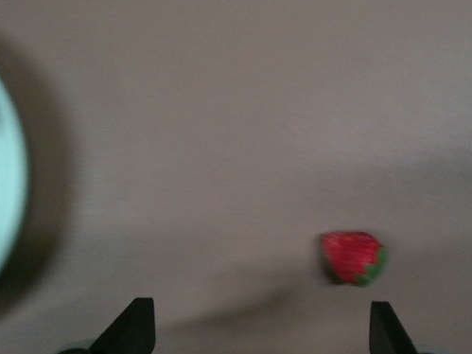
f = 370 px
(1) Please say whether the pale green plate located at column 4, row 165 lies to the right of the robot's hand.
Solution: No.
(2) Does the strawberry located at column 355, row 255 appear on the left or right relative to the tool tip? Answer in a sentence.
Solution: With the gripper as reference, the strawberry located at column 355, row 255 sits to the right.
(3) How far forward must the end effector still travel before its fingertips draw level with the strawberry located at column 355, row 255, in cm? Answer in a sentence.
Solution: Along the tool axis, the strawberry located at column 355, row 255 sits beyond the tool tip by 4.3 centimeters.
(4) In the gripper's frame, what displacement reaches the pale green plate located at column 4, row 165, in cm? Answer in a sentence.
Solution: Using the gripper's own axes, the move from the fingertips to the pale green plate located at column 4, row 165 is 14.1 centimeters to the left, 6.9 centimeters up and 3.7 centimeters forward.
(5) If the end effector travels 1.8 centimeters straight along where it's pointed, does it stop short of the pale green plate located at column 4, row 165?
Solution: Yes.
